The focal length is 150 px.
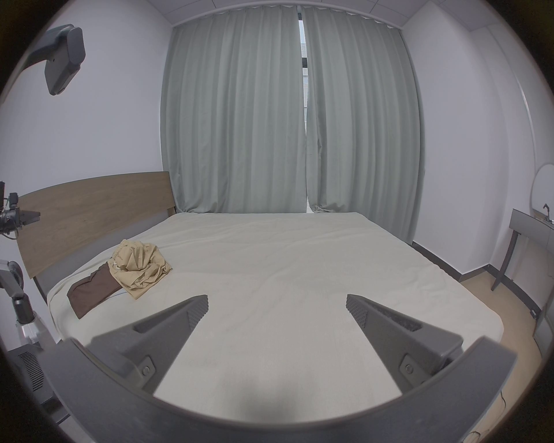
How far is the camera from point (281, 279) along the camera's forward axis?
1.727 feet

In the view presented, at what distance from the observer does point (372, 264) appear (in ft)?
1.910

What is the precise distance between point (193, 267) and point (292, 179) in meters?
1.126

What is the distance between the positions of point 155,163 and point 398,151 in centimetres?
248.1

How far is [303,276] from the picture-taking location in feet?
1.786

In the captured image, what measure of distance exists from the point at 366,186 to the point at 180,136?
6.412 ft

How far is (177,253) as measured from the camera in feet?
2.303

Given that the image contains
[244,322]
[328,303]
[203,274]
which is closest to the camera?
[244,322]

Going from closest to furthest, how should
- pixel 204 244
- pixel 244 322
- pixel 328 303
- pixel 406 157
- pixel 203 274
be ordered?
pixel 244 322
pixel 328 303
pixel 203 274
pixel 204 244
pixel 406 157

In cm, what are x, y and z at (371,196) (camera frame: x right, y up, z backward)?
(96.8, 26.3, -136.9)

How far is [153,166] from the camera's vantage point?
3.980ft

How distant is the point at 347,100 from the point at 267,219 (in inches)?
52.55

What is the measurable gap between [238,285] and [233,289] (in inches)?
0.98

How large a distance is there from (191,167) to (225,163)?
38.0cm

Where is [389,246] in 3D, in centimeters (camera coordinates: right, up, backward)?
(65.3, -14.1, -73.2)

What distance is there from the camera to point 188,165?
4.467 feet

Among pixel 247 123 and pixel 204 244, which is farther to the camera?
pixel 247 123

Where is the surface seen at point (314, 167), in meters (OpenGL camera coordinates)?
(0.357, 0.506, -1.328)

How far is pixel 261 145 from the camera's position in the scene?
1.290 meters

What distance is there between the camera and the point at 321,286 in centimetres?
48.6

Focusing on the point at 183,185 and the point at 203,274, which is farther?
the point at 183,185

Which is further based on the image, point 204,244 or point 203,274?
point 204,244

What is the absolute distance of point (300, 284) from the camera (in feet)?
1.644
